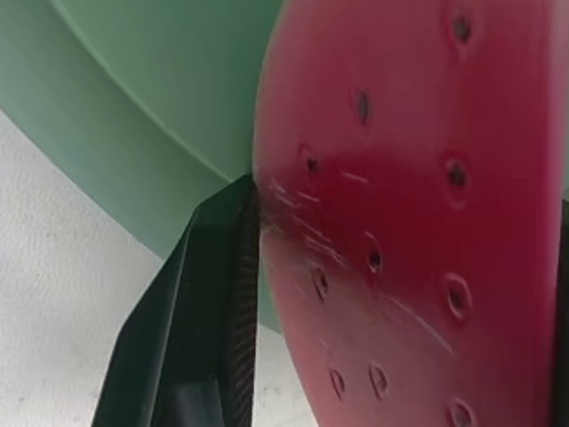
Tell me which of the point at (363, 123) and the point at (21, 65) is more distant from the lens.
The more distant is the point at (21, 65).
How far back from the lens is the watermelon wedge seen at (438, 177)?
About 8.8 cm.
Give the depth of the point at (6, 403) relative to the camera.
It's 15.3 cm away.
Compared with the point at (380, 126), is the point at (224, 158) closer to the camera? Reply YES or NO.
NO
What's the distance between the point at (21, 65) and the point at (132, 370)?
Straight line: 6.6 cm.
